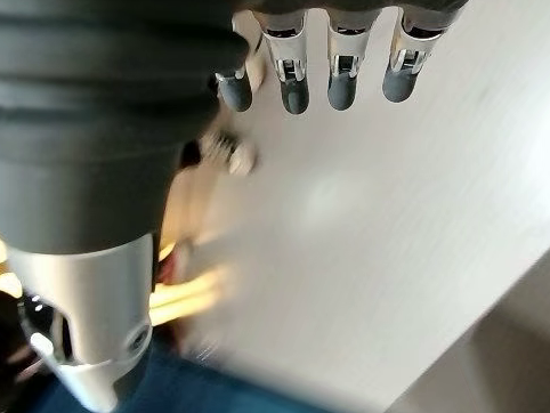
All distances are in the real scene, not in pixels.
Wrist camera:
What is the direct line distance between point (56, 340) and point (120, 25)? Roughly is fine.
Answer: 91 mm.
Work out how far point (56, 340) is from the camera's viewpoint. Roughly is fine.
Answer: 104 mm.
Not the pixel distance, the real one: how far is point (127, 123) from point (136, 197)? Roughly is fine.
Answer: 18 mm.
quick q: point (136, 197) farther from cam than point (540, 223)?
Answer: No.
Distance, point (540, 223) to point (26, 175)? Roughly is fine.
Answer: 681 mm.
